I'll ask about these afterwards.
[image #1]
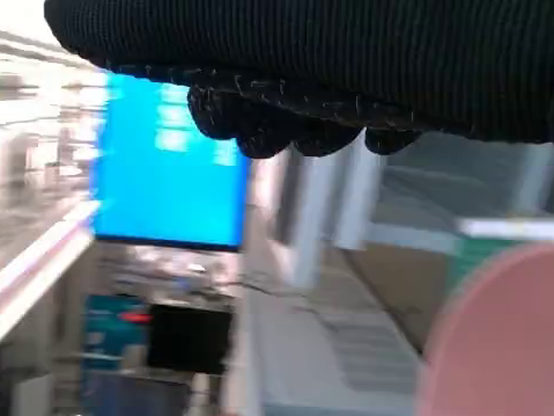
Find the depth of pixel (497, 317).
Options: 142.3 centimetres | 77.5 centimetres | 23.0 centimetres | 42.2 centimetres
23.0 centimetres
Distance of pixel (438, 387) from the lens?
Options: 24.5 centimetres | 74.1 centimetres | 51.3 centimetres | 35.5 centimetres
24.5 centimetres
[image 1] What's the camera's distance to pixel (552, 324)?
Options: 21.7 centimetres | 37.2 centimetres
21.7 centimetres
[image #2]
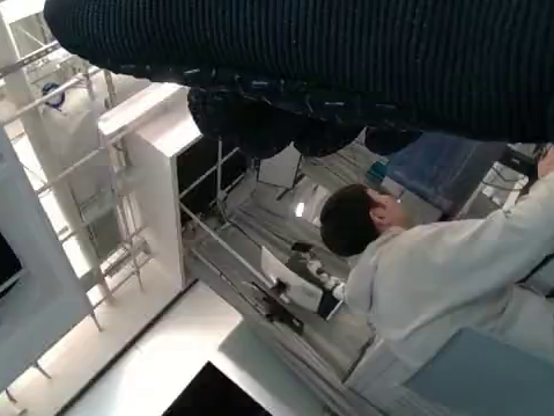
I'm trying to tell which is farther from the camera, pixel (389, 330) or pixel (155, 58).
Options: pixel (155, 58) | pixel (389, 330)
pixel (389, 330)
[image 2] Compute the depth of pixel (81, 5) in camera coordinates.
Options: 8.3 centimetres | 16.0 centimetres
8.3 centimetres
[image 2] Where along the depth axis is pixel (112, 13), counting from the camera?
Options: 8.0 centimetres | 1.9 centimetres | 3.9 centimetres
8.0 centimetres
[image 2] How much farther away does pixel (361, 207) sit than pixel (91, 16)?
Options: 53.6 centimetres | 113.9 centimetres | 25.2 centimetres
113.9 centimetres
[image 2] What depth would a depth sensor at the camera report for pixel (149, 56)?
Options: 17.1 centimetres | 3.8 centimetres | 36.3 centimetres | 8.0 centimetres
8.0 centimetres
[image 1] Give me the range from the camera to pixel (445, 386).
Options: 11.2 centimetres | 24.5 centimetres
24.5 centimetres
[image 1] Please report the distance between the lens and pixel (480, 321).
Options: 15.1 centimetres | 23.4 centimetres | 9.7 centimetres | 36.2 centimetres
23.4 centimetres
